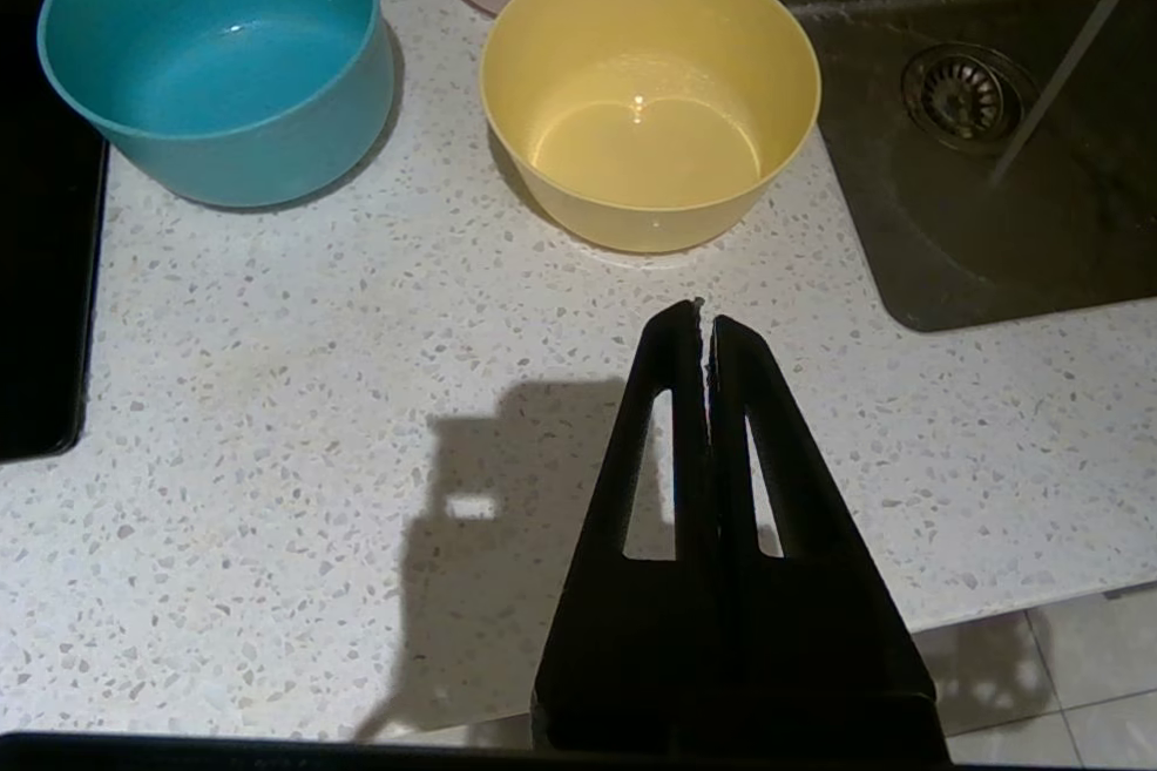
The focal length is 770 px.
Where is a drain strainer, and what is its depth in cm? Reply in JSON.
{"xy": [967, 92], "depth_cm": 35.8}
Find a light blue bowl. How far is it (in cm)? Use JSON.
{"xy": [211, 29], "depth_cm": 32.8}
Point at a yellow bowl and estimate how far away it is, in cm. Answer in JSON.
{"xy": [649, 68], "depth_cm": 33.6}
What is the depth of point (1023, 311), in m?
0.31
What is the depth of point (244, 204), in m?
0.29
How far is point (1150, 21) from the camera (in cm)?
38.9
